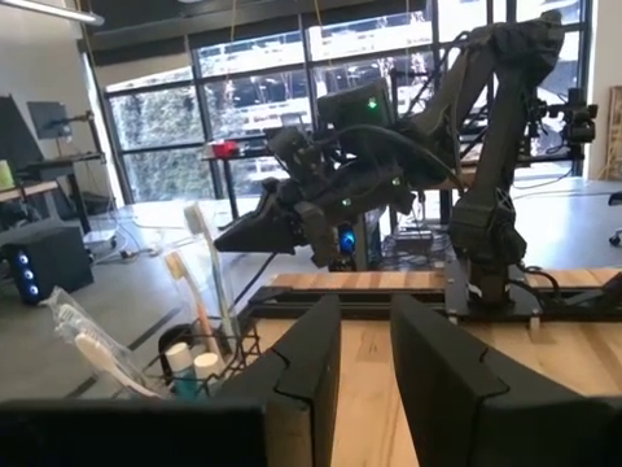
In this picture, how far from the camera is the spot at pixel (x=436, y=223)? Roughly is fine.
318 cm.
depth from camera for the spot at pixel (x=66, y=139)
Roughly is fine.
409 cm.
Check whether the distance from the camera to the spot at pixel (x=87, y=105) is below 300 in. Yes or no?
Yes.
